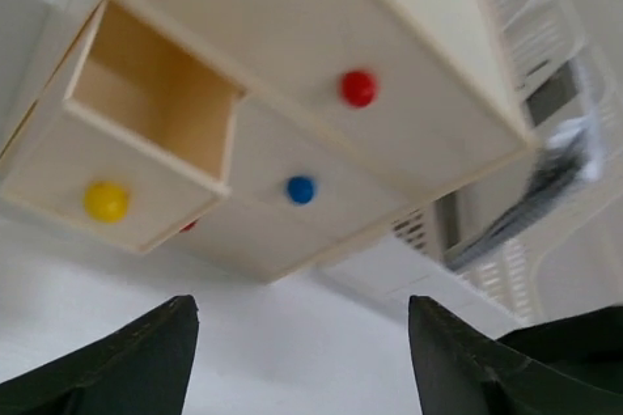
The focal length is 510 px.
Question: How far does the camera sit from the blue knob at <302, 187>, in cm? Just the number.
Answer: 32.3

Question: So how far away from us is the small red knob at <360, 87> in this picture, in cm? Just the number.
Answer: 25.3

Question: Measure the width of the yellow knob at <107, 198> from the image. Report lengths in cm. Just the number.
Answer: 1.8

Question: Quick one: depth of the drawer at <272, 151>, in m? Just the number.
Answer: 0.303

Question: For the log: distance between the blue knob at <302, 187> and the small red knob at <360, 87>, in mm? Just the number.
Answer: 87

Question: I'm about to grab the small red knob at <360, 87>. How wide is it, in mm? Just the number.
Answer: 18

